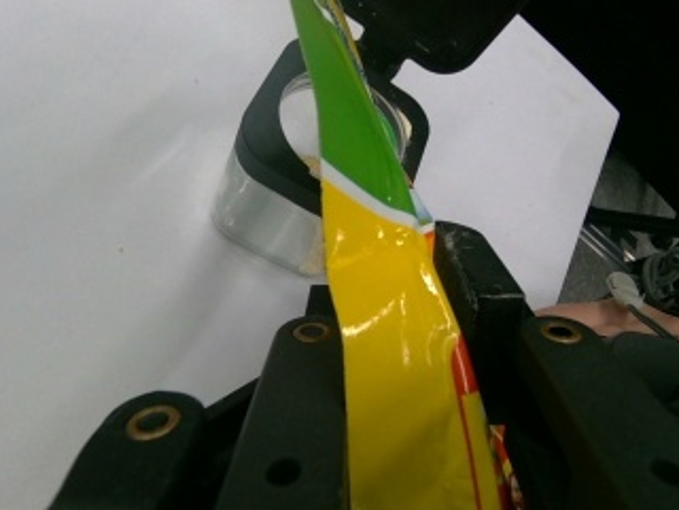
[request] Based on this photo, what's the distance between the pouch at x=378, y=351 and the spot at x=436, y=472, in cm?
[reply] 1.9 centimeters
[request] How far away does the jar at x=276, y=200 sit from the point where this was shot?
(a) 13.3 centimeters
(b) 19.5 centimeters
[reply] (b)
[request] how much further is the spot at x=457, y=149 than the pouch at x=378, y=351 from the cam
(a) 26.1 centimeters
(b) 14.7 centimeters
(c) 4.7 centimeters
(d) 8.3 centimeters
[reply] (a)
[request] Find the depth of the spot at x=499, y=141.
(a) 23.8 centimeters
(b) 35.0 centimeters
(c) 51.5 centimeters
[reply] (b)
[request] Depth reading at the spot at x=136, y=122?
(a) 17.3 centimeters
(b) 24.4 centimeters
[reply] (b)
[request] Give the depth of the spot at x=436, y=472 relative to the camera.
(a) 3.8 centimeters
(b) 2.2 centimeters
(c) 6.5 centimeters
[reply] (c)
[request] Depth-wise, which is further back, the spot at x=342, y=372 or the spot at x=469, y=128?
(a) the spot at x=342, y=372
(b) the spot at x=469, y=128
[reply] (b)
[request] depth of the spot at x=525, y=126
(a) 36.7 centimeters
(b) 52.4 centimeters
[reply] (a)
